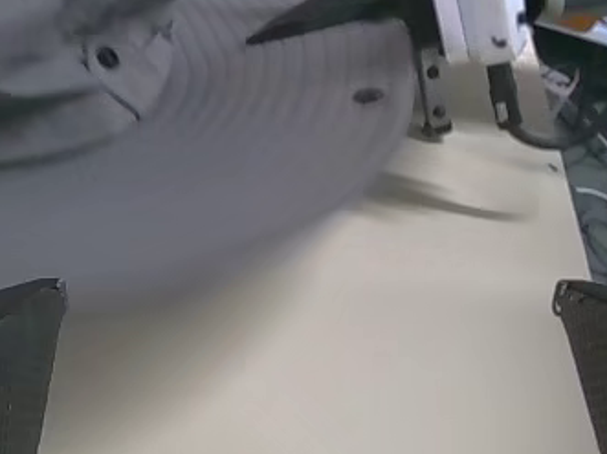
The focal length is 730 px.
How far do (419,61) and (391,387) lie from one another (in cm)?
15.6

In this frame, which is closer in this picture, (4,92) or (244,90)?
(4,92)

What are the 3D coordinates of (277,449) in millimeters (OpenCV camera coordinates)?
(-9, 74, 238)

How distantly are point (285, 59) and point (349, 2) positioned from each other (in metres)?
0.04

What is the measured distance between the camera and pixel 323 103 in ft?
1.07

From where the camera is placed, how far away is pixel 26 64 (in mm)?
235

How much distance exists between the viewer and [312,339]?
271 millimetres

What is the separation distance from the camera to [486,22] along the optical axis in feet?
1.04

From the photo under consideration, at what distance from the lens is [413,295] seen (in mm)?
299

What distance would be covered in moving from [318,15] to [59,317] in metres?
0.26

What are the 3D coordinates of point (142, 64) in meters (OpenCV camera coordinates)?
(-0.064, -0.065, 0.284)

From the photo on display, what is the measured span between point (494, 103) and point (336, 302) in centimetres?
13.7

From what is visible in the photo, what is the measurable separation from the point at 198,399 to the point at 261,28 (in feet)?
0.59

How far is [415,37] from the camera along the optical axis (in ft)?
1.09

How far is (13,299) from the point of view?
0.276 feet

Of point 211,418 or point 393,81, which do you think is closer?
point 211,418

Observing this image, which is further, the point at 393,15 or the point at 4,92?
the point at 393,15

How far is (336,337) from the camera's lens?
0.899ft

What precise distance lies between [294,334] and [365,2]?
0.15 meters

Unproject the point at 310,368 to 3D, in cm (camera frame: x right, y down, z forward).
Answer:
(0.3, 5.2, 26.3)

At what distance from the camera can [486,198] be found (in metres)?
0.35
